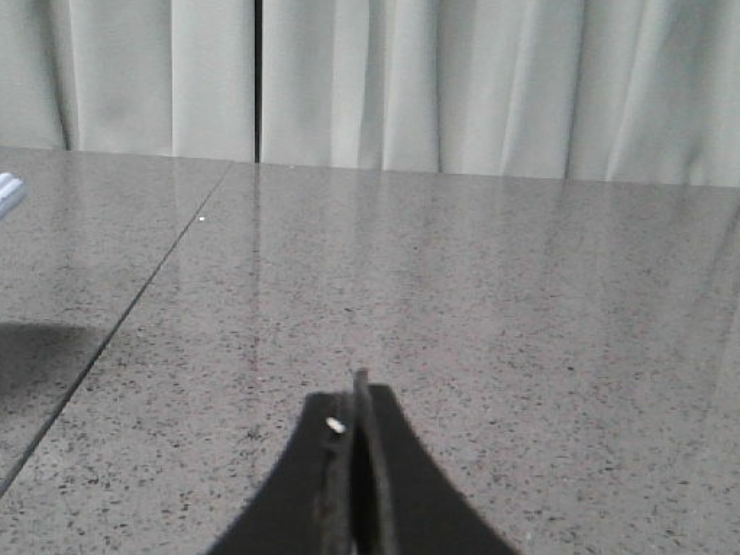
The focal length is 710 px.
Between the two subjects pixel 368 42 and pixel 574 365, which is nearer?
pixel 574 365

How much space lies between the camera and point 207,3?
0.691m

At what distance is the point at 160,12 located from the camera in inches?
28.02

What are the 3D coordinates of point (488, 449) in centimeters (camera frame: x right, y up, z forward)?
(4.9, -7.1, 30.1)

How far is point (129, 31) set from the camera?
71.1 centimetres

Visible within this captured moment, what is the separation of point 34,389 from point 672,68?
65.8cm

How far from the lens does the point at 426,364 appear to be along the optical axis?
0.365 metres

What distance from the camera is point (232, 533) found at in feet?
0.247

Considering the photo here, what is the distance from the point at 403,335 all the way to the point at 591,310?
0.128 m

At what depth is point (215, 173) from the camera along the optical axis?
0.705 metres

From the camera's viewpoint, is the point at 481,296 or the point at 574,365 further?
the point at 481,296

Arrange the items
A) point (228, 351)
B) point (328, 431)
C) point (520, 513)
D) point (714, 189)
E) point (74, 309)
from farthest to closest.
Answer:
point (714, 189), point (74, 309), point (228, 351), point (520, 513), point (328, 431)

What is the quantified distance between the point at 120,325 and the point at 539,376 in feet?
0.723

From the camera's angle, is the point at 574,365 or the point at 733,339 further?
the point at 733,339

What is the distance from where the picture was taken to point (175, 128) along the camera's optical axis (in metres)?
0.744

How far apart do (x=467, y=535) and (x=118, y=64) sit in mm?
742

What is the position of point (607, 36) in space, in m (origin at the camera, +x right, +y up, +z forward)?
(0.233, 0.236, 0.708)

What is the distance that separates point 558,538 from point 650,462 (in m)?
0.069

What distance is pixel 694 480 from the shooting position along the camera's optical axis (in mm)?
293

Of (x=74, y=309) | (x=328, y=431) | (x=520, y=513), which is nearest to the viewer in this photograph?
(x=328, y=431)

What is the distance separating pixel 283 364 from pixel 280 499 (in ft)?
0.901

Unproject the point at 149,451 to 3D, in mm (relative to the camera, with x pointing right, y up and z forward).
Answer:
(-87, -69, 282)

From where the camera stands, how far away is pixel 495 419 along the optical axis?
32.3 cm
